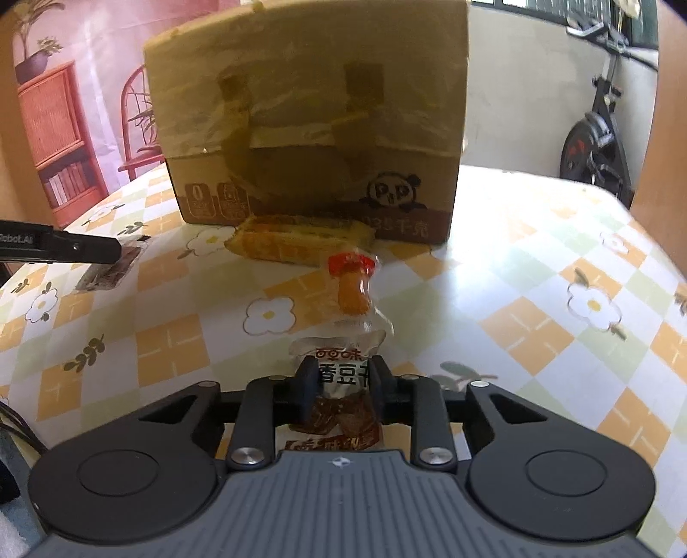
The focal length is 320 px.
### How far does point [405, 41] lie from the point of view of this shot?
17.1 centimeters

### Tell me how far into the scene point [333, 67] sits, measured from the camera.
19.7 centimeters

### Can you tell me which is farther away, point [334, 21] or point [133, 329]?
point [133, 329]

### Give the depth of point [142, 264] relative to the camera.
29.0 centimeters

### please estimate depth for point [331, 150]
23.8 centimeters

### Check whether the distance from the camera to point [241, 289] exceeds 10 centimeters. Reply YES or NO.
YES

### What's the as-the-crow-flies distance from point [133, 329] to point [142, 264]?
10.0 centimeters

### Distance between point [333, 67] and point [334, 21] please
3.8 centimeters

